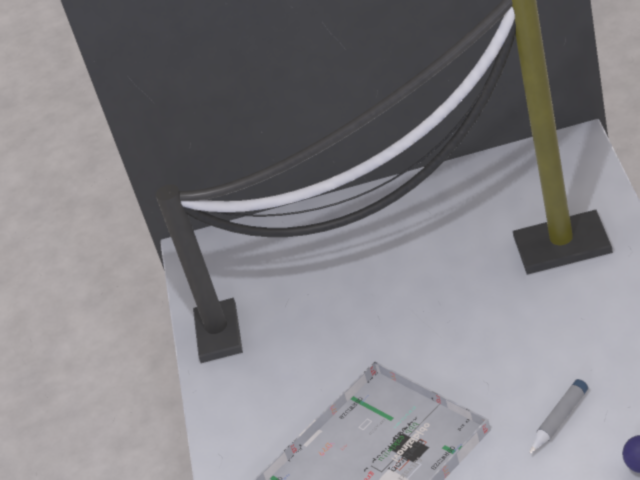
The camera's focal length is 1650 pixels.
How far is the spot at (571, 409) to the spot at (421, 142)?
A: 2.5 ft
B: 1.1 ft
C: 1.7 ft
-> C
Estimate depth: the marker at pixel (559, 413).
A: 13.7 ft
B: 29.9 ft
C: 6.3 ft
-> C
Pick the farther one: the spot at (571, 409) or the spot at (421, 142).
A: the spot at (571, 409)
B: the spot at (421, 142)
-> B
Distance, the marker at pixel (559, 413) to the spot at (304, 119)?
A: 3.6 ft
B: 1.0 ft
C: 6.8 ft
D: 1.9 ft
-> D
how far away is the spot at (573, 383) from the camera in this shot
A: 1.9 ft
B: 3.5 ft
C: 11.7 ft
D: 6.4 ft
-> D
